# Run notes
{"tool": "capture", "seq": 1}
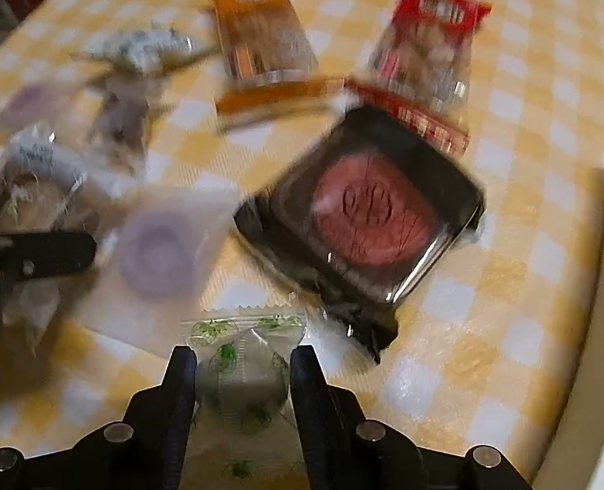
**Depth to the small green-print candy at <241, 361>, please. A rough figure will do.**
5in

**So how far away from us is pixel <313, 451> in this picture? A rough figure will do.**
3in

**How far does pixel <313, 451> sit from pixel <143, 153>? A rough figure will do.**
6in

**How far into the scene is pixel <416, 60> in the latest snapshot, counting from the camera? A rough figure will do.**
7in

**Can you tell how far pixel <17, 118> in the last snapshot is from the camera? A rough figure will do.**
8in

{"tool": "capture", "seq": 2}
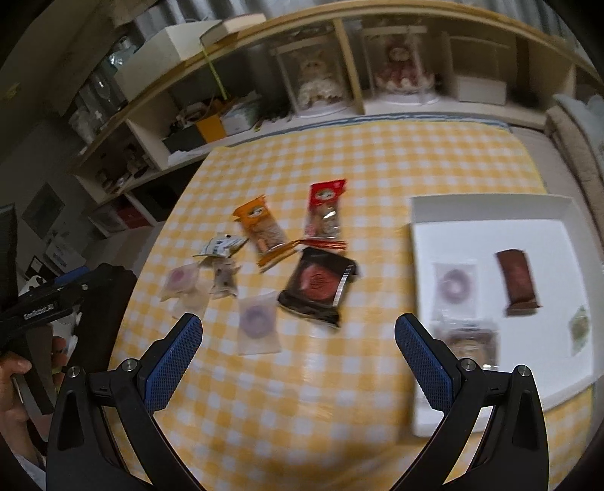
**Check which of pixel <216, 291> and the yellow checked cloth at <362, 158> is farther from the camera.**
the yellow checked cloth at <362, 158>

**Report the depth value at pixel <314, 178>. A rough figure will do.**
15in

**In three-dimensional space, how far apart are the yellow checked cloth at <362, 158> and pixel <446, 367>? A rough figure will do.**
15in

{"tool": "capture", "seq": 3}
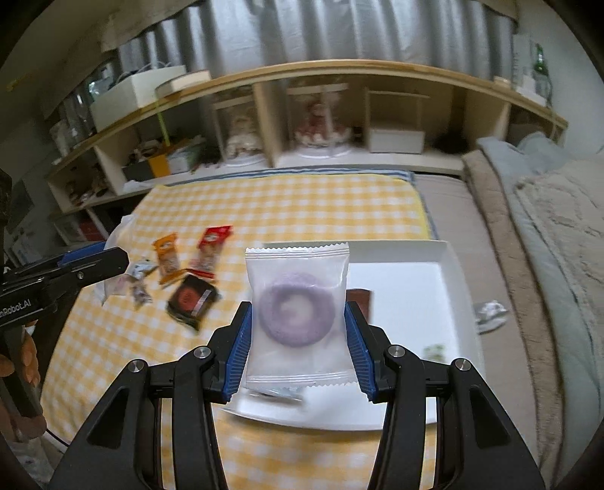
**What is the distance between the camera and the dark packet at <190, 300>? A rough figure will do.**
14in

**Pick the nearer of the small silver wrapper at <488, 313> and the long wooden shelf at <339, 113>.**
the small silver wrapper

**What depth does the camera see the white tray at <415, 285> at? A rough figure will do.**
13in

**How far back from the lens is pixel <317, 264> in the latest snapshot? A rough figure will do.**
5in

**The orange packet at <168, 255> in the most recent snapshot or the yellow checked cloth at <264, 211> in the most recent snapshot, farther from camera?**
the yellow checked cloth

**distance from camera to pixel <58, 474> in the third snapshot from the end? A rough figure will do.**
2in

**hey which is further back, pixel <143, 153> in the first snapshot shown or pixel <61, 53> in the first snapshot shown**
pixel <61, 53> in the first snapshot shown

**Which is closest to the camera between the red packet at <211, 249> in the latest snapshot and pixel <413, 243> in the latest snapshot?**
pixel <413, 243> in the latest snapshot

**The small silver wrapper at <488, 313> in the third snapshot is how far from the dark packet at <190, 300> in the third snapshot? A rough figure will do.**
20in

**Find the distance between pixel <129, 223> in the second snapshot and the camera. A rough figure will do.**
43in

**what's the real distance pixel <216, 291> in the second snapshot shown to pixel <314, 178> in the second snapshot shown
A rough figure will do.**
10in

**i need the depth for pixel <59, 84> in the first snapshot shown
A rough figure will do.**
8in

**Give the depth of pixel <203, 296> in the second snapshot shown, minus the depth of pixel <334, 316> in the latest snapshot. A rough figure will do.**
8in

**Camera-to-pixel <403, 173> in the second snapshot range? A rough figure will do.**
13in

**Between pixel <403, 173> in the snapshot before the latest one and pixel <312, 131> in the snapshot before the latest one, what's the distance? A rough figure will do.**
9in

